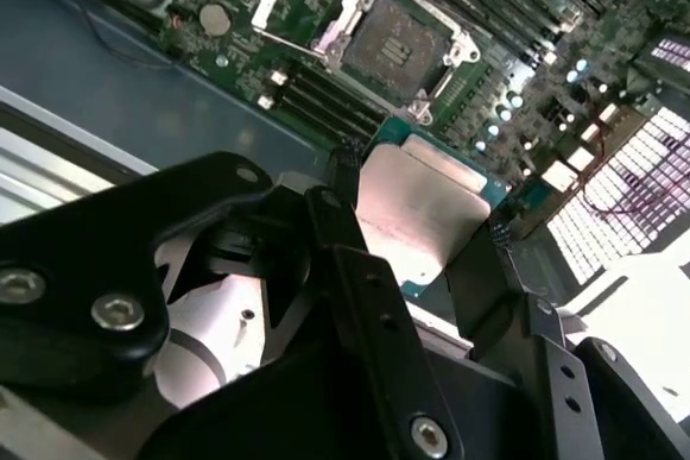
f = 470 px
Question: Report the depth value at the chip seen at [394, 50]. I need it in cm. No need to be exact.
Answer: 33 cm or so.

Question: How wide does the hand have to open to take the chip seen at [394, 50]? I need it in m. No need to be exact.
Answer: About 0.06 m.

